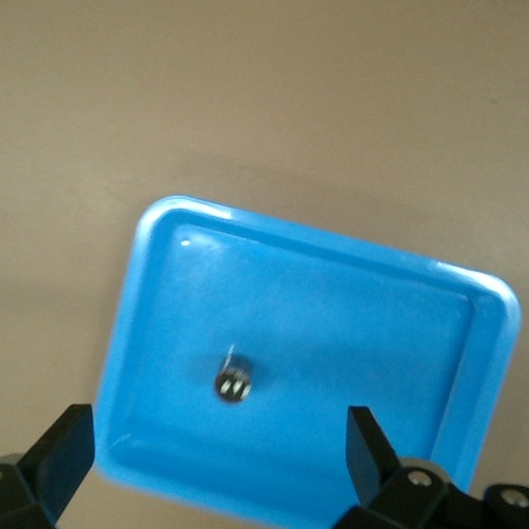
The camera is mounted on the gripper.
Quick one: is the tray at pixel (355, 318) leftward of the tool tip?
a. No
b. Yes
a
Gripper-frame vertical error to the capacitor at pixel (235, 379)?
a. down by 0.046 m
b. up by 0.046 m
a
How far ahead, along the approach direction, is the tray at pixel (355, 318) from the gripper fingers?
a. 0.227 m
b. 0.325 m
a
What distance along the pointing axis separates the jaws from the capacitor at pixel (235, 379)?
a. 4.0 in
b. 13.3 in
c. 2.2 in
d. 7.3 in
d
